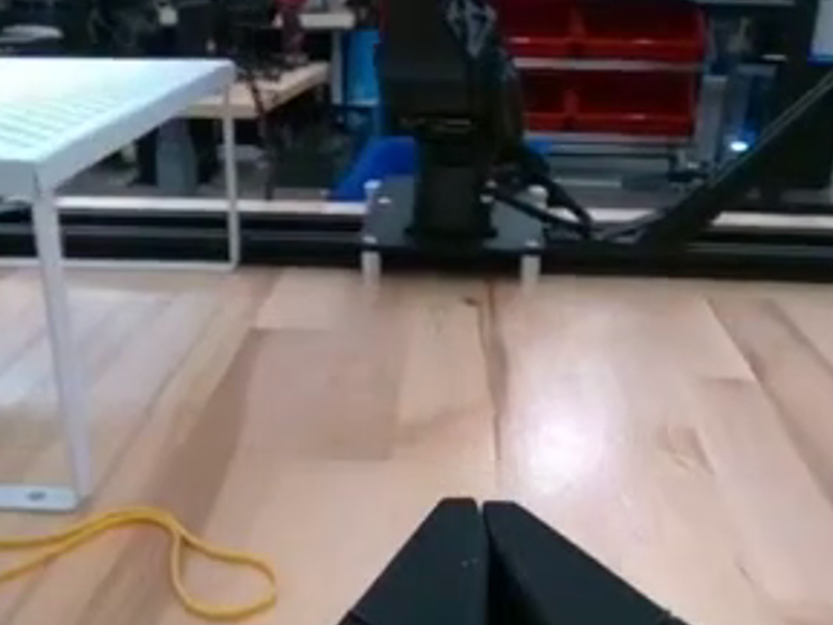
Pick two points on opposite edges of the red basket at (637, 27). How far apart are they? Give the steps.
Real size ≈ 45.0 cm
Edges: (579, 23), (703, 31)
Apparent size = √((703 − 579)² + (31 − 23)²) = 124 px
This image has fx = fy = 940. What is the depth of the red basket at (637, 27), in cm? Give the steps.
Depth = focal length × real size ÷ apparent size = 940 × 45.0 ÷ 124 = 341.1 cm
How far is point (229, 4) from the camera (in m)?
2.219
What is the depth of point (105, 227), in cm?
68.0
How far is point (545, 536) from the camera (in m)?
0.093
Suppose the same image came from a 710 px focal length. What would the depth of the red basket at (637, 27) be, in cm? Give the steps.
Depth = focal length × real size ÷ apparent size = 710 × 45.0 ÷ 124 = 257.7 cm
